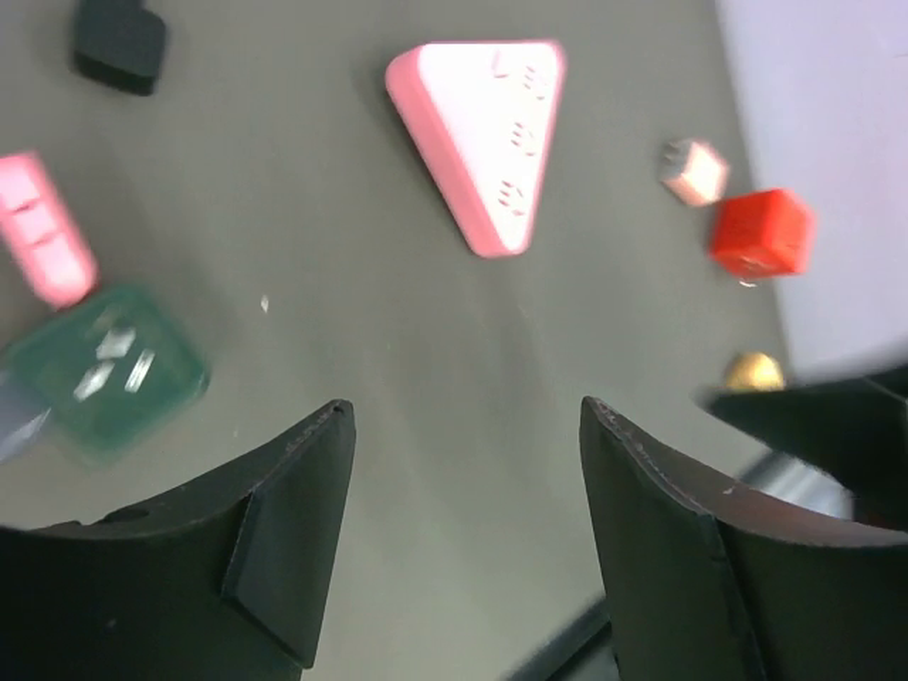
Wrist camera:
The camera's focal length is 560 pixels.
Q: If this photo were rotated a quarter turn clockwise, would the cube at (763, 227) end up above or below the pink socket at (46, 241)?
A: Below.
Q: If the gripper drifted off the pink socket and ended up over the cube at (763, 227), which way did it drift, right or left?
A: Right.
